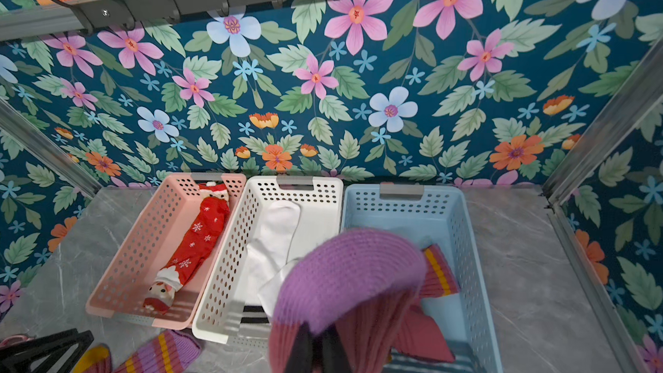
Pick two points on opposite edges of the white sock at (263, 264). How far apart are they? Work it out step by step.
Physical span ~ 21.2 cm
Endpoints: (252, 304), (281, 200)
Span in the image = sqrt((281 - 252)**2 + (304 - 200)**2) = 108 px
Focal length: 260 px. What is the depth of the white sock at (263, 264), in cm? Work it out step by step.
Depth = focal length * physical span / span in the image = 260 * 21.2 / 108 = 51.0 cm
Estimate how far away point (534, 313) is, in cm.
40.6
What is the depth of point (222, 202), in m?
0.588
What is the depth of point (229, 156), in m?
0.607
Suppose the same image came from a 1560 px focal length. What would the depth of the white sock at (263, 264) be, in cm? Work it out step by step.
Depth = focal length * physical span / span in the image = 1560 * 21.2 / 108 = 306.2 cm
